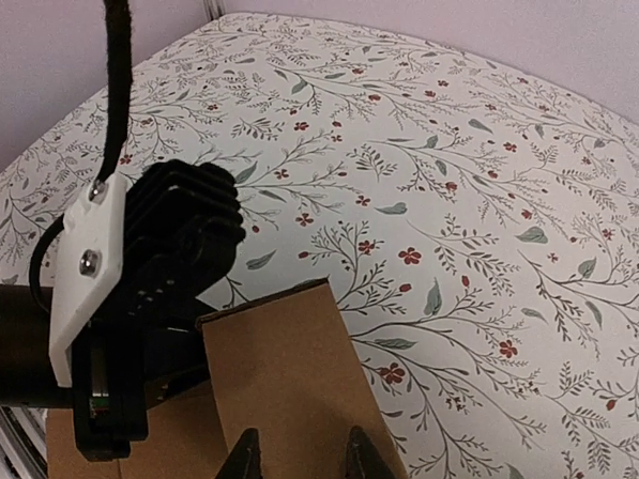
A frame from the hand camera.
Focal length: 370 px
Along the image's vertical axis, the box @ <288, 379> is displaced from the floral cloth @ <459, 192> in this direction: down.
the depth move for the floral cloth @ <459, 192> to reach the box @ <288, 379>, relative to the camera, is closer
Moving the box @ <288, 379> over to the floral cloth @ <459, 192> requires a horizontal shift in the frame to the right.
